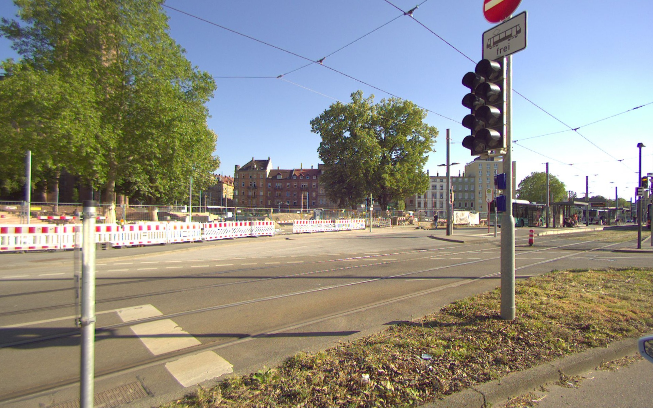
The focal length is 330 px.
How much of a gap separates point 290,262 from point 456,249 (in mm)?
7719

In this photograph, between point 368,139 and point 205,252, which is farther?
point 368,139

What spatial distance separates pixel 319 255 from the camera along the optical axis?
11.6 meters

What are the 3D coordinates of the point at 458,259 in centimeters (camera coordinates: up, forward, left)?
(-166, 1088, -420)

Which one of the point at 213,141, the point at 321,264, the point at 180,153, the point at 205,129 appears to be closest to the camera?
the point at 321,264

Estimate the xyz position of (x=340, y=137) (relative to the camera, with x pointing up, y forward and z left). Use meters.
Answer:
(10.80, 54.69, -1.95)

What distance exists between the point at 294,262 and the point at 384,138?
4692 centimetres

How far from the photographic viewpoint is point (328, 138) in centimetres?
5535

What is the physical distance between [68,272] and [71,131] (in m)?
18.3

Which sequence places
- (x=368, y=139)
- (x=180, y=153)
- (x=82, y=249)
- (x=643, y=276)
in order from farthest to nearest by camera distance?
(x=368, y=139)
(x=180, y=153)
(x=82, y=249)
(x=643, y=276)

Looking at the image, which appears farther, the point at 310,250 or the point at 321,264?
the point at 310,250

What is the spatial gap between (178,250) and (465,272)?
10909 millimetres

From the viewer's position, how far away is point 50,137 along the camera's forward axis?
72.0ft

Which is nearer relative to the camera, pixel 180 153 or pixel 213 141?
pixel 180 153

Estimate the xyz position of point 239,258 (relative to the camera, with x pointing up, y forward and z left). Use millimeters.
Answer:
(-1614, 10824, 2899)

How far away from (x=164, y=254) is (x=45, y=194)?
83.6 meters

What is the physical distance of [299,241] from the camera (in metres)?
17.9

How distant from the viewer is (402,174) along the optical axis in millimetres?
55572

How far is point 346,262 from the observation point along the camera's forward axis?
32.1ft

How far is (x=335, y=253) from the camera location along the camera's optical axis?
471 inches

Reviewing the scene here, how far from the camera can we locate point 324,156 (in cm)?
5579

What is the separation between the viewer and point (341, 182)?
53.4m

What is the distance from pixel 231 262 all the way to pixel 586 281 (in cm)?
857
